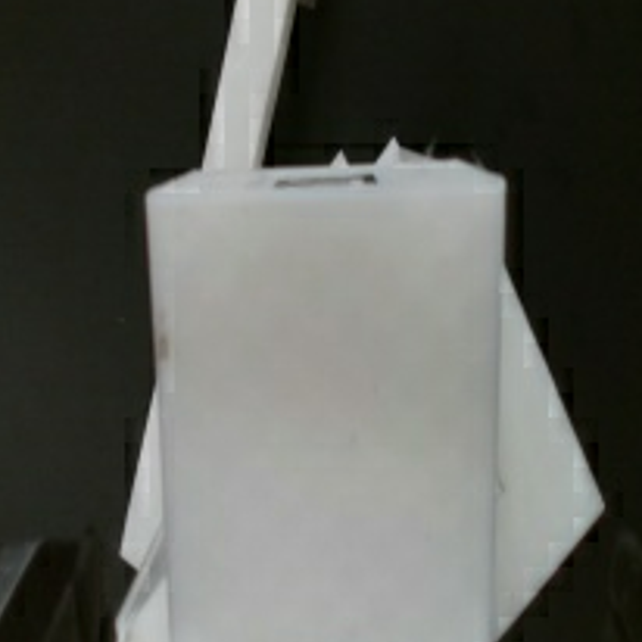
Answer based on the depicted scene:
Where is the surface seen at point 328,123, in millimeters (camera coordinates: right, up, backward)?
(4, 55, -240)

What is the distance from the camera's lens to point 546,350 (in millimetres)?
250

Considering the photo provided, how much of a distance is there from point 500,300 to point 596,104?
0.632 feet

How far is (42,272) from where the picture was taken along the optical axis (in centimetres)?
25.3

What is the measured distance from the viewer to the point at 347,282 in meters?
0.080

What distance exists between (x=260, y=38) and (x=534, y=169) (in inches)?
5.36

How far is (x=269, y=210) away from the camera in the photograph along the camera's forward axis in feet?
0.261

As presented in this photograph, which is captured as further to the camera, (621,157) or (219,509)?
(621,157)

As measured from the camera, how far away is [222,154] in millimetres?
215

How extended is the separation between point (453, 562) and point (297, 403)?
32 millimetres

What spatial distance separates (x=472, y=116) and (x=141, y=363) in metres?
0.180

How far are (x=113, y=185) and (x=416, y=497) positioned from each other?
20.9 centimetres

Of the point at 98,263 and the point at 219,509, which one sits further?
the point at 98,263

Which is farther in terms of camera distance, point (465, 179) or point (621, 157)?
point (621, 157)

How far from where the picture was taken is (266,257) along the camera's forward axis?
0.264ft

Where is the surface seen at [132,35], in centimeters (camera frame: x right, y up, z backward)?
(-9.1, 7.7, -23.8)

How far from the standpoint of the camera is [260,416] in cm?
8.3

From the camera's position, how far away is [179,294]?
0.266 ft

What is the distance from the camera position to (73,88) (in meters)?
0.242

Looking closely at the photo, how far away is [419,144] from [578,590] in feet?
0.526

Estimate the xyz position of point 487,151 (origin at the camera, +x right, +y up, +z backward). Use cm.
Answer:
(8.1, 4.7, -23.9)
